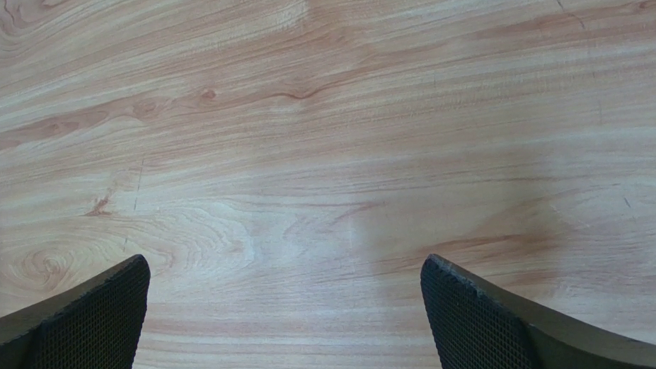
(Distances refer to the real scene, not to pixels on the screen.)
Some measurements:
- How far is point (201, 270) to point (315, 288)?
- 73 mm
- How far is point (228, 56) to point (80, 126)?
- 125 mm
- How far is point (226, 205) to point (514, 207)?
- 149 mm
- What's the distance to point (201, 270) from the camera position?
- 263 mm
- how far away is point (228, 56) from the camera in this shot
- 261 mm
